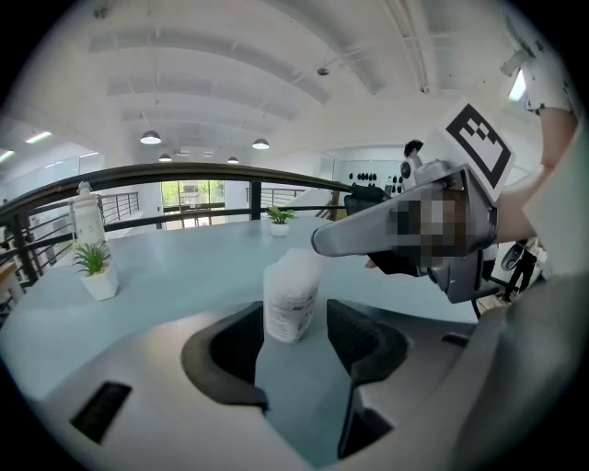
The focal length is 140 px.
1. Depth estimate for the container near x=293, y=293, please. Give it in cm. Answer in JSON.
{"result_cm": 10.6}
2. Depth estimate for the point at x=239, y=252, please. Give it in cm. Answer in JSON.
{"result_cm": 32.1}
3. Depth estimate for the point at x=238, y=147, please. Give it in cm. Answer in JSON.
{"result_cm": 535.9}
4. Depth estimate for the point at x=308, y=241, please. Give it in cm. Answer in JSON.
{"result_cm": 43.3}
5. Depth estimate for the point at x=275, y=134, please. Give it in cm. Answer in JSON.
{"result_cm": 467.0}
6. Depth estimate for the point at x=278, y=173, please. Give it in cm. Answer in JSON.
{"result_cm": 78.2}
